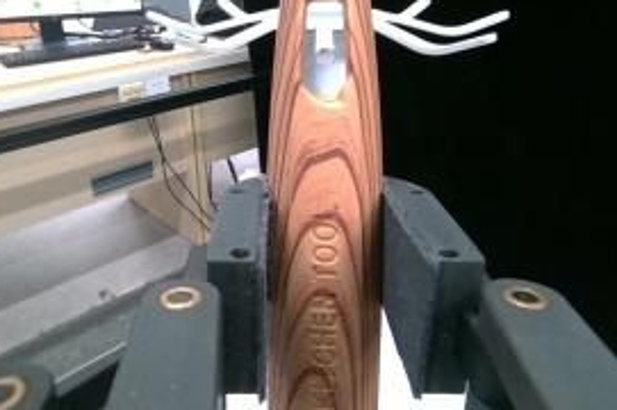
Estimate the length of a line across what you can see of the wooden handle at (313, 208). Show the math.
Actual size ~ 2.1 cm
Opposite edges: (276, 208), (379, 208)
Apparent size = 379 - 276 = 103 px
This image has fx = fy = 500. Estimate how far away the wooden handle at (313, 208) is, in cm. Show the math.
Distance = focal length * actual size / apparent size = 500 * 2.1 / 103 = 10.2 cm
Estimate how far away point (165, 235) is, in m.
1.998
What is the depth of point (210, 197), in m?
1.900
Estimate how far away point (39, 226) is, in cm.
207.0
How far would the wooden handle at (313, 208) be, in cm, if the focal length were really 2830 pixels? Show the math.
Distance = focal length * actual size / apparent size = 2830 * 2.1 / 103 = 57.7 cm
